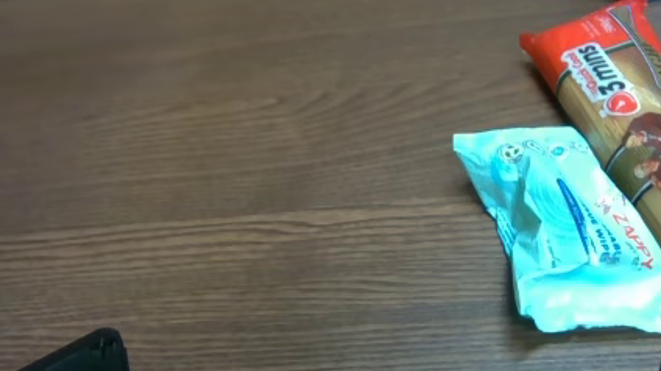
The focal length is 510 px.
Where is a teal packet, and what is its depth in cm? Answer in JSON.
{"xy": [594, 276], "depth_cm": 23.4}
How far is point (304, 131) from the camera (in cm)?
36.6
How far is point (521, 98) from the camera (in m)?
0.368
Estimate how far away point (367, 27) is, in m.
0.465
